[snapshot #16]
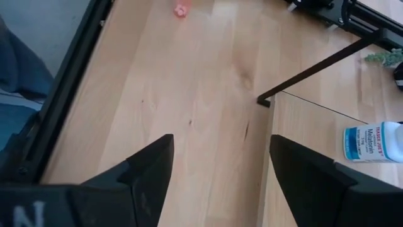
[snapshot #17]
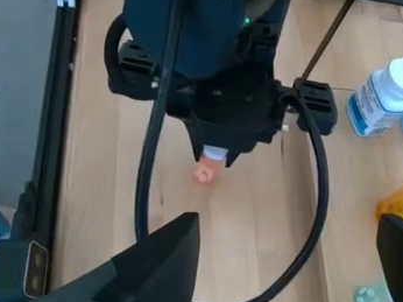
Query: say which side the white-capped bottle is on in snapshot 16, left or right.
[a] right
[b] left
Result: a
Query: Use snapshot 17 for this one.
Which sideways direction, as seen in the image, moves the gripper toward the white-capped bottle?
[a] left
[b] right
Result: b
